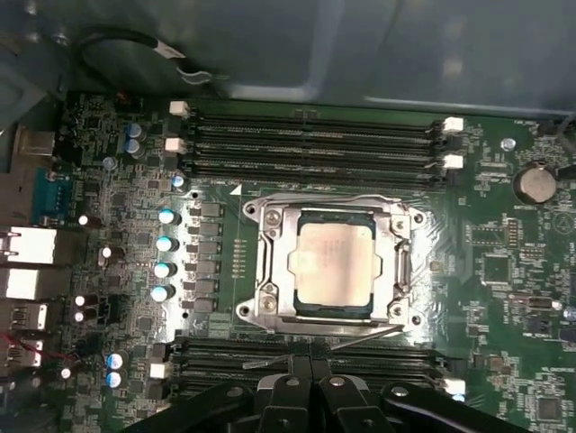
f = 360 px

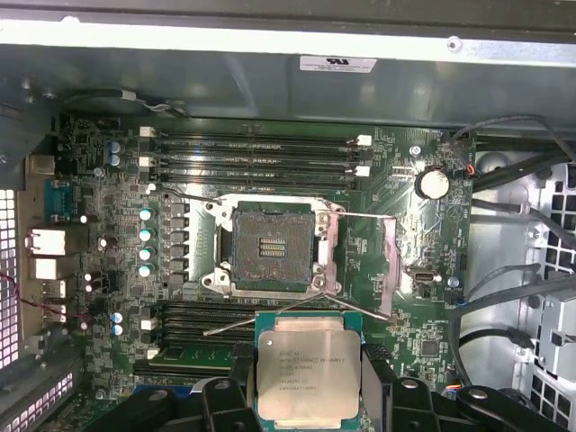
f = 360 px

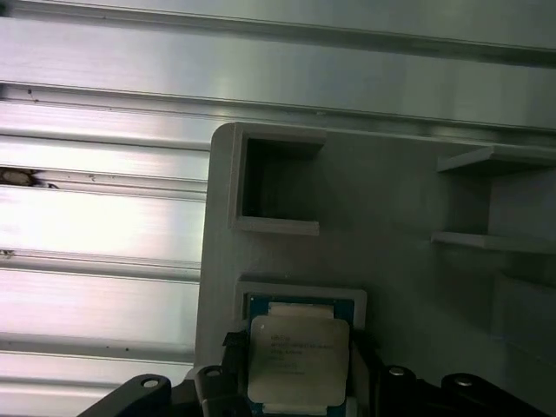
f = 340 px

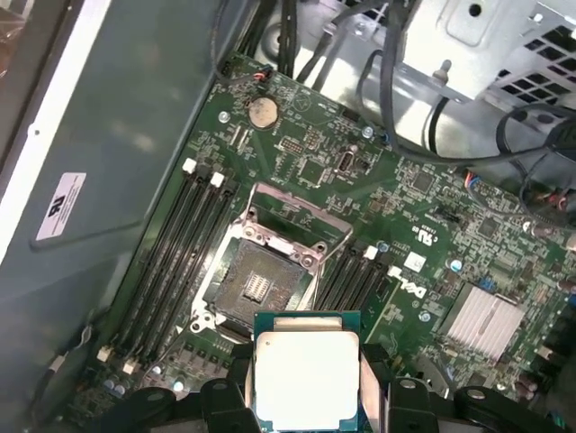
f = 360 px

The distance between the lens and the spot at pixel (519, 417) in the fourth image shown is 9.1 cm.
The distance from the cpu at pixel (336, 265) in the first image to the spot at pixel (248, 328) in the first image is 6.0 cm.
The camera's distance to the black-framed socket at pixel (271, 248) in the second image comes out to 26.0 cm.
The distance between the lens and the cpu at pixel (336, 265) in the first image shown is 19.3 cm.
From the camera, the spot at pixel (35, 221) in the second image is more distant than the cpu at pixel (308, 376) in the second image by 9.9 cm.
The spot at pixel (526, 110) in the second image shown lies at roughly 20.0 cm from the camera.
